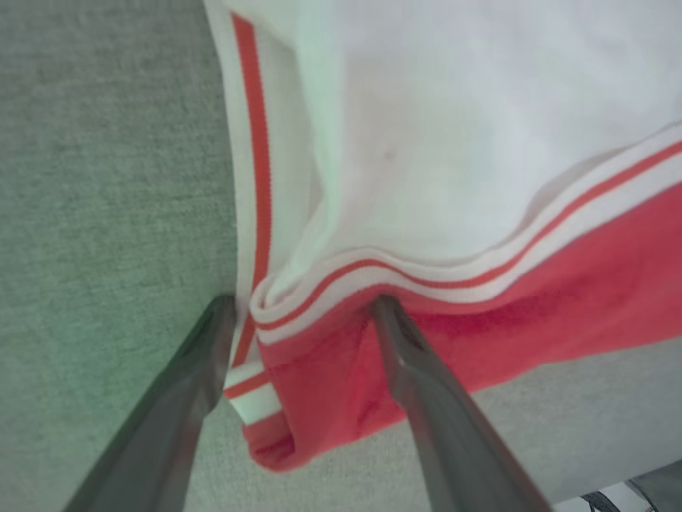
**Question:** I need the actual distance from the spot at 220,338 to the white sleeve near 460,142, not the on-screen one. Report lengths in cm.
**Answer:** 7.7

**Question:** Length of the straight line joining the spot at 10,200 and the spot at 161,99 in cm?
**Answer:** 4.5

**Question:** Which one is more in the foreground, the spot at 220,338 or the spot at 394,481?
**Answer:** spot at 220,338

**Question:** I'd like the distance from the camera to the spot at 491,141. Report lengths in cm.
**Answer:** 9.0

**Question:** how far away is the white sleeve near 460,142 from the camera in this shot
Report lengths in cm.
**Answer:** 8.9

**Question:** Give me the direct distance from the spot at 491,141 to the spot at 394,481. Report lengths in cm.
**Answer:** 13.8

